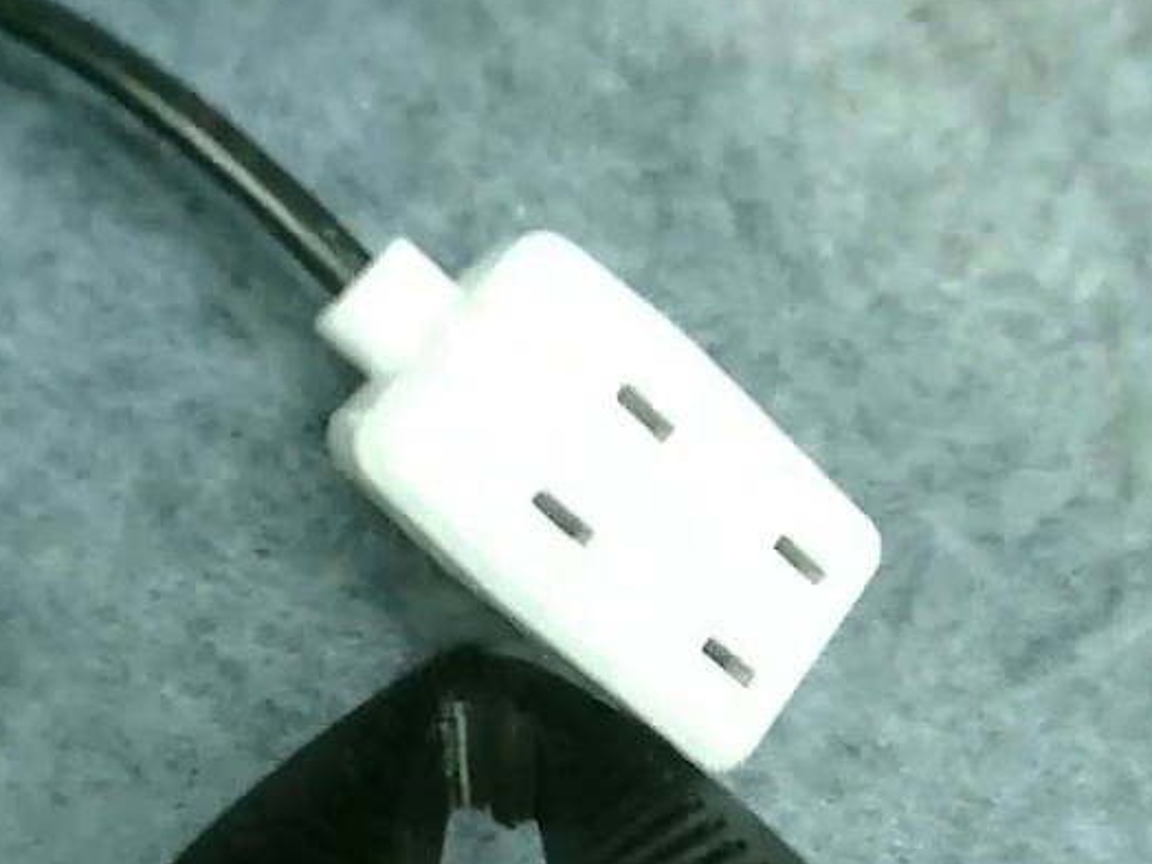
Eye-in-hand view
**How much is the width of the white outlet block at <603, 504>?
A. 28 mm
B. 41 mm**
A. 28 mm

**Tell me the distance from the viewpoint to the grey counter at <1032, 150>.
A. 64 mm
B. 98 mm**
B. 98 mm

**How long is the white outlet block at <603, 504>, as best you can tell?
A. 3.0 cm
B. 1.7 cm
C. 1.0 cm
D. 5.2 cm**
D. 5.2 cm

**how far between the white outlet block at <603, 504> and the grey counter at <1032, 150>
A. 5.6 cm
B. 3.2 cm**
A. 5.6 cm

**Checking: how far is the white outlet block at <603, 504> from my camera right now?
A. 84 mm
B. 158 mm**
A. 84 mm

